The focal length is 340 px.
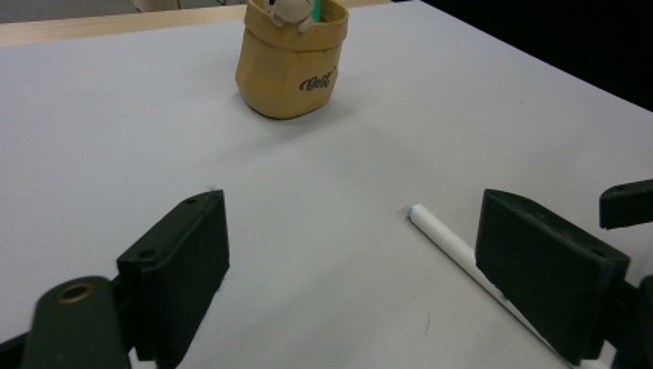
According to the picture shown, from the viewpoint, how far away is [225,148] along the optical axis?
0.794 ft

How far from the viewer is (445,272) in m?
0.199

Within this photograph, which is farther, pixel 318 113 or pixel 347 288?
pixel 318 113

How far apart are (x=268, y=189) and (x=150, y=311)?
0.519 feet

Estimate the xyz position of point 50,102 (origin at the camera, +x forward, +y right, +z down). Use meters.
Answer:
(0.244, -0.204, -0.061)

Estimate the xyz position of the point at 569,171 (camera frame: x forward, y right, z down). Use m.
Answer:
(0.296, 0.216, -0.012)

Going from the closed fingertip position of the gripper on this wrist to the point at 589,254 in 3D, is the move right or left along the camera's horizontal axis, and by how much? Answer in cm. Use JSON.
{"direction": "right", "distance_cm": 4.2}

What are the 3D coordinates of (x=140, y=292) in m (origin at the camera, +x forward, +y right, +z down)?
(0.064, -0.036, 0.021)

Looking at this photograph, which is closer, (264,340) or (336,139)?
(264,340)

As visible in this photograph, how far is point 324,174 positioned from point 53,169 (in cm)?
16.9

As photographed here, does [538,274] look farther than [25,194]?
No

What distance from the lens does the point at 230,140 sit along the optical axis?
248 mm

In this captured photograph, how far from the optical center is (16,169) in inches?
7.75

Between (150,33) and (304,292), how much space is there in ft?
1.055

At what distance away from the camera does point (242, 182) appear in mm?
222

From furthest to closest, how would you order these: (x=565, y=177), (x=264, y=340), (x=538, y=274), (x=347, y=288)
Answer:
(x=565, y=177) → (x=347, y=288) → (x=264, y=340) → (x=538, y=274)

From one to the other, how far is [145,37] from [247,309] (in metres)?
0.307

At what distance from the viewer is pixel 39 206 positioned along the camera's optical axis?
0.600 feet

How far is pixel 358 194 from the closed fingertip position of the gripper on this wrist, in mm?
119

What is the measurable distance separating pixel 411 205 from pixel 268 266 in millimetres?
109

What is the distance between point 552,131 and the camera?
1.122 feet

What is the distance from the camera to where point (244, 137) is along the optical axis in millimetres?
253

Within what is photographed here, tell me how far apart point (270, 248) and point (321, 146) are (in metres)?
0.101

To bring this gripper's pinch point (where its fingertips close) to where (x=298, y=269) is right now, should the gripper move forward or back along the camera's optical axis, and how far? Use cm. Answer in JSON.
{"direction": "forward", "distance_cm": 7.0}

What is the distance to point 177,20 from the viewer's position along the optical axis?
1.370 feet

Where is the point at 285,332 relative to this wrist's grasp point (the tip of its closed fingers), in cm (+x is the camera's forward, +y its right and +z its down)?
(4.6, -2.9, 6.3)

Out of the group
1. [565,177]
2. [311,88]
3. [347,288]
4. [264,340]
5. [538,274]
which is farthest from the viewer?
[565,177]
